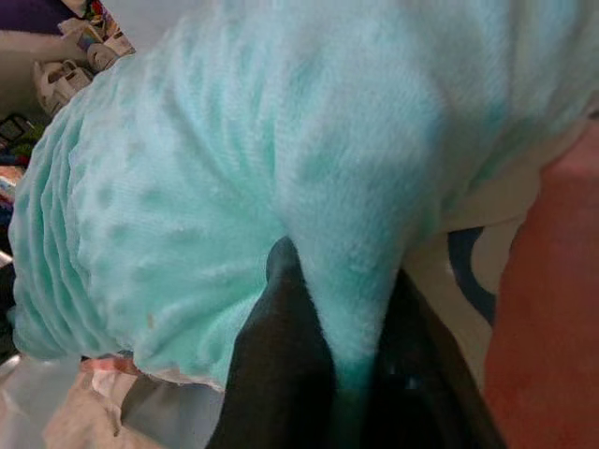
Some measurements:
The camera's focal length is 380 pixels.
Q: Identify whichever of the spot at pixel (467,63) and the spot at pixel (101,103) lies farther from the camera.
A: That's the spot at pixel (101,103).
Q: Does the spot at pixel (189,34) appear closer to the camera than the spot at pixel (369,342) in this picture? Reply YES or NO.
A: NO
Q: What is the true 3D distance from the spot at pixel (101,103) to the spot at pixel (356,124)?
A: approx 0.126 m
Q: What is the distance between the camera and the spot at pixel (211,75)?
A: The camera is 0.104 m from the spot at pixel (211,75).
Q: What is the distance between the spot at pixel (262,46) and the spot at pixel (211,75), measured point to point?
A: approx 0.023 m
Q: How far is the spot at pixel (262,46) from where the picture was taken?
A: The depth is 0.087 m.
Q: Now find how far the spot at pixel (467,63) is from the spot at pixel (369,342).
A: About 0.056 m apart.
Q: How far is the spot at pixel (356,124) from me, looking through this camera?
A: Looks like 0.064 m.
